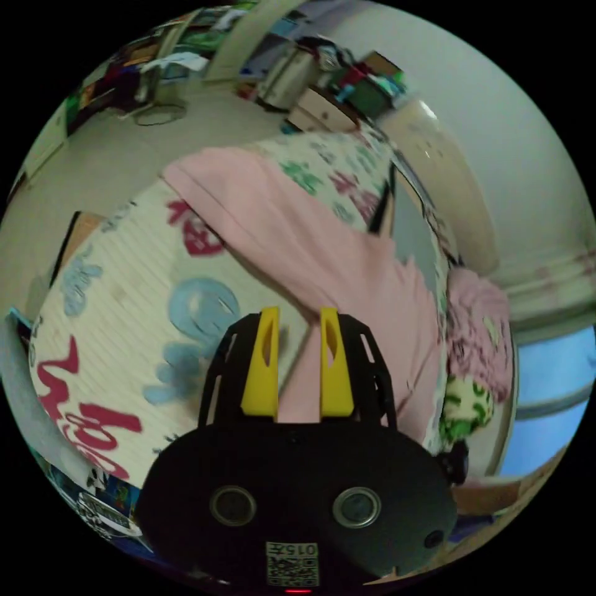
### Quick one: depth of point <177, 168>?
23.8 cm

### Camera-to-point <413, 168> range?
134.1 cm

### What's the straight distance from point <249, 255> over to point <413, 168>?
224.6 cm

